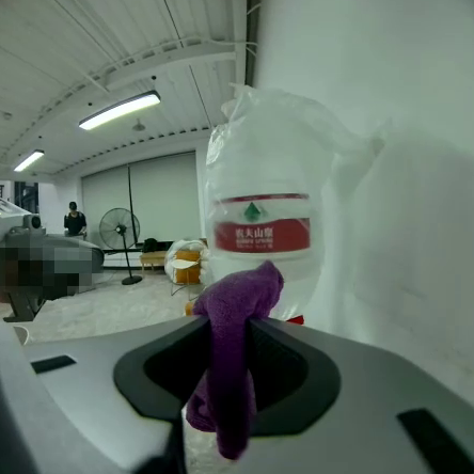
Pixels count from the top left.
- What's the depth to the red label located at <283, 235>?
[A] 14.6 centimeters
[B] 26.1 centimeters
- B
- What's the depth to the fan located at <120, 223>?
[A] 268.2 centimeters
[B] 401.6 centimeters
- A
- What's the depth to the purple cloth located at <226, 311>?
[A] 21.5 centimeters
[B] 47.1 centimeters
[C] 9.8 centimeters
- C
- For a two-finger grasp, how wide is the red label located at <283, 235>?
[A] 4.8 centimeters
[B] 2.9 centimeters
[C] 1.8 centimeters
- A
